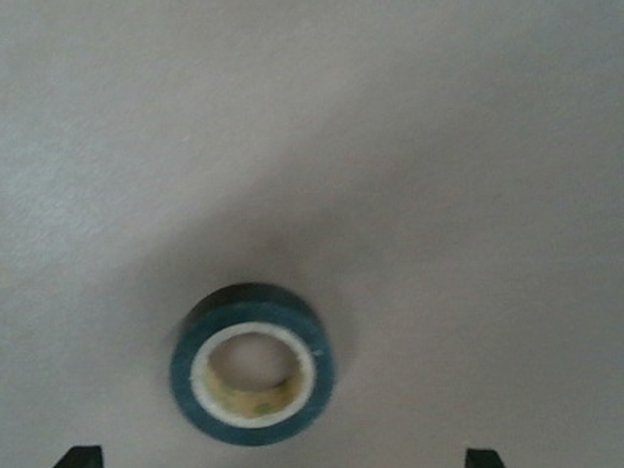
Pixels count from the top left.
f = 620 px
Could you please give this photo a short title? Teal tape roll on grey surface
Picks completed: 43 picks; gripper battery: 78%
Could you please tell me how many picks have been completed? 43 picks have been completed.
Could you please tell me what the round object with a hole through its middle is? It is a roll of tape.
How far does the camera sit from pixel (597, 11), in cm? 19.6
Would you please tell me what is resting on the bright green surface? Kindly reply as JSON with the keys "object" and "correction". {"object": "roll of tape", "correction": "The surface is a dull grey, not bright green."}
